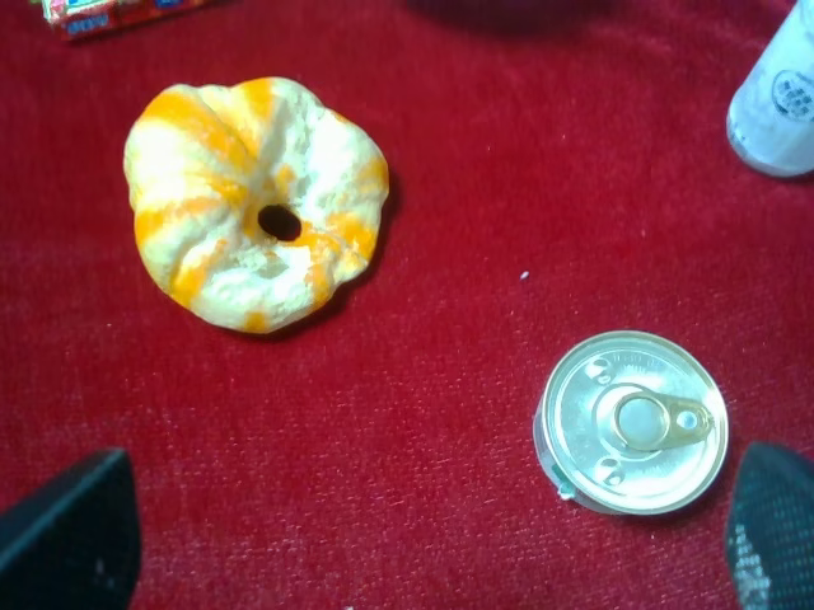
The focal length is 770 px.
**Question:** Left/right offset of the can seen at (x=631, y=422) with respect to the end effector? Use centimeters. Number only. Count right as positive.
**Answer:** 7.5

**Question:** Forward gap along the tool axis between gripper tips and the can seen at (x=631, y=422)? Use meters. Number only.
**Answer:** 0.135

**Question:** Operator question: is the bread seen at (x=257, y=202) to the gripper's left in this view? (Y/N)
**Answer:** Y

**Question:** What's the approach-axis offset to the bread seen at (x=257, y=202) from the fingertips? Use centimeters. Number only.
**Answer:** 20.2

